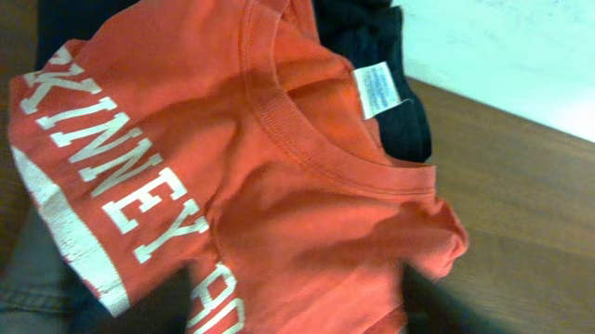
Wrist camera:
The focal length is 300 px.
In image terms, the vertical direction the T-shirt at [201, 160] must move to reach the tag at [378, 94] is up.
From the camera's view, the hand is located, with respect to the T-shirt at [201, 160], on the right.
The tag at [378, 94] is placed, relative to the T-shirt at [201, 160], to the right in this shot.
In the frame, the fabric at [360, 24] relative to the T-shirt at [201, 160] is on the right.
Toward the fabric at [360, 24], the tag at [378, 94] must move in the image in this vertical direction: up.
